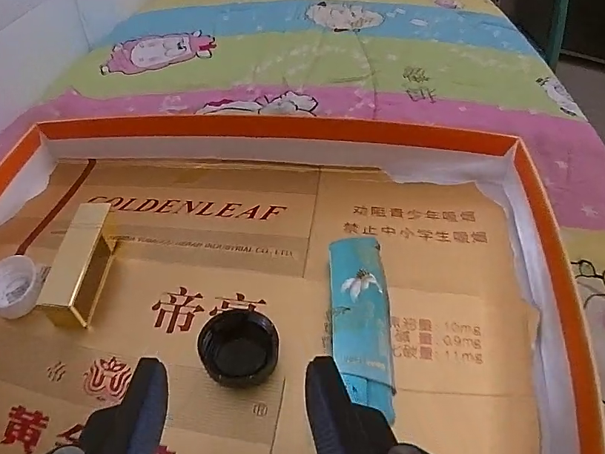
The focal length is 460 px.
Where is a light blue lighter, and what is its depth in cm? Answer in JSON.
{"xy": [362, 344], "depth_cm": 16.1}
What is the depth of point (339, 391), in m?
0.10
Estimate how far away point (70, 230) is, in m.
0.21
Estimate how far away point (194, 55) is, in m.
0.40
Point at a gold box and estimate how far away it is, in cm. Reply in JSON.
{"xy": [81, 264], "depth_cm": 19.3}
